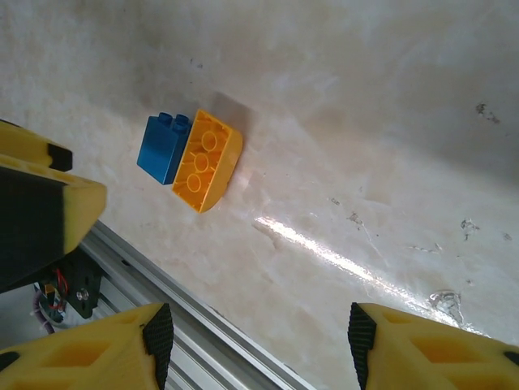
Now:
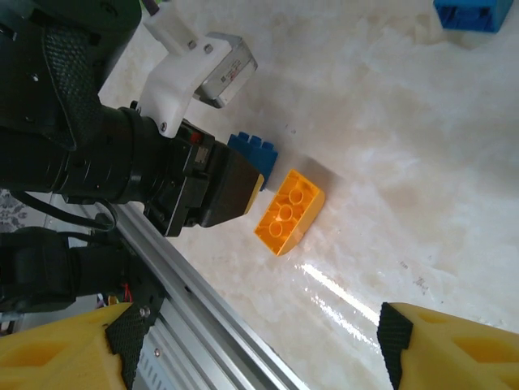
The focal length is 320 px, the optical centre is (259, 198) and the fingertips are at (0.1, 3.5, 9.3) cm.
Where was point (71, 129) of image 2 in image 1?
out of view
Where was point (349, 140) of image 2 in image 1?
[261, 67]
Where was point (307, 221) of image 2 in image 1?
[227, 168]
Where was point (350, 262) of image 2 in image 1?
[280, 207]
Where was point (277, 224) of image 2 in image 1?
[195, 177]
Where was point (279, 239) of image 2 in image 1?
[199, 193]
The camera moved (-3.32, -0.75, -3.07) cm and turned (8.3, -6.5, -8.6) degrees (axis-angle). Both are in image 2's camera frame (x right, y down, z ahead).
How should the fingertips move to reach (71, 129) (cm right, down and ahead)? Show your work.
In image 1: out of view, so can't triangulate
Estimated depth ≈ 13.9 cm
Right of the camera = (x − centre x) × depth ÷ focal length = (71 − 259) × 13.9 ÷ 320 = -8.2 cm
Down from the camera = (y − centre y) × depth ÷ focal length = (129 − 198) × 13.9 ÷ 320 = -3.0 cm
From the fingertips = (right, down, depth) − fingertips = (-8.2, -3.0, 13.9) − (0.1, 3.5, 9.3) = (-8.3, -6.5, 4.6) cm
Is that point where the fingertips would close? no
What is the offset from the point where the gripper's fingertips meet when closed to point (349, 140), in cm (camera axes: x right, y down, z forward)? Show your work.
In image 1: (261, 67)
Lens distortion: small
Without the rotation = (261, 67) rotated by (-8.3, 6.5, 8.6) degrees = (312, 122)
Parallax in x = 312 − 349 = -37 px
Pixels from centre = 312 − 259 = 53 px
Depth = (focal length × move right − pixels from centre × move ahead) ÷ parallax = (320 × (-3.32) − 53 × (-3.07)) ÷ (-37) = (-1062.4 − (-162.71)) ÷ (-37) = -899.69 ÷ (-37) = 24.3 cm
Right of the camera = (x − centre x) × depth ÷ focal length = (349 − 259) × 24.3 ÷ 320 = 6.8 cm
Down from the camera = (y − centre y) × depth ÷ focal length = (140 − 198) × 24.3 ÷ 320 = -4.4 cm
From the fingertips = (right, down, depth) − fingertips = (6.8, -4.4, 24.3) − (0.1, 3.5, 9.3) = (6.7, -7.9, 15.0) cm
Is that point where the fingertips would close? no
